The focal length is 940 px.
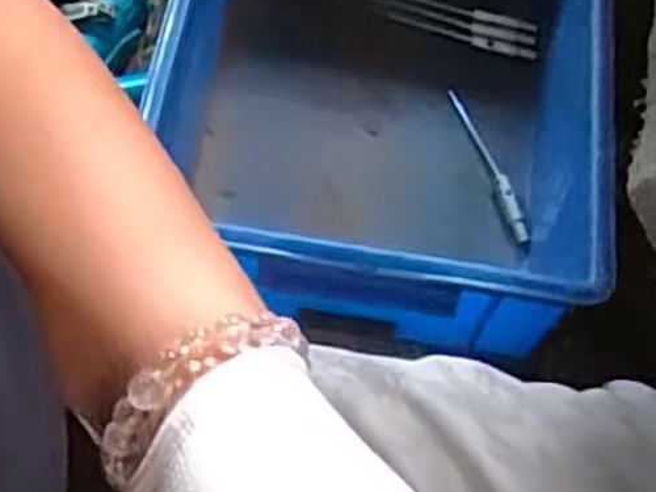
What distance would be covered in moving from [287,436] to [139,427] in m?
0.045

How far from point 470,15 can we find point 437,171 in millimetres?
138

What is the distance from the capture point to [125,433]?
253 mm

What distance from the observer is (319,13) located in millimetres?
717

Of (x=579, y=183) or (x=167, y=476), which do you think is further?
(x=579, y=183)

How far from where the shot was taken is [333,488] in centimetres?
22.2

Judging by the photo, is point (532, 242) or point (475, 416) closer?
point (475, 416)

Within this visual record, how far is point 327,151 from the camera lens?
658 mm

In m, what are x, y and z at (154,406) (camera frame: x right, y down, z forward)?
(-0.045, 0.042, 0.247)

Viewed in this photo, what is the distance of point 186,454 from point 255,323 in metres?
0.041

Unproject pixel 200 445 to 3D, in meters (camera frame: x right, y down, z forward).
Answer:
(-0.031, 0.048, 0.228)

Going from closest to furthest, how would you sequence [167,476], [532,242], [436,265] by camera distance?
[167,476] → [436,265] → [532,242]

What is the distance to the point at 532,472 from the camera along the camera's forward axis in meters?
0.395

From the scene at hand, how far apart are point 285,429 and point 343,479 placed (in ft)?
0.063

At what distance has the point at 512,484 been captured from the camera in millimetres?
392

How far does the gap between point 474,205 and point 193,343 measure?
428 millimetres

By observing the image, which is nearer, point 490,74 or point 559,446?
point 559,446

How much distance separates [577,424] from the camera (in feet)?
1.338

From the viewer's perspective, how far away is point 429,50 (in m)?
0.717

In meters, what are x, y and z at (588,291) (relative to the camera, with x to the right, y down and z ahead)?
(0.135, 0.024, 0.484)

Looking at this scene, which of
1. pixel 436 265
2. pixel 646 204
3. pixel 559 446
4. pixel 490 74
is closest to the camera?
pixel 646 204

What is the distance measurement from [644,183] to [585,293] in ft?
0.489

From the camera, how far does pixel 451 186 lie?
648 millimetres
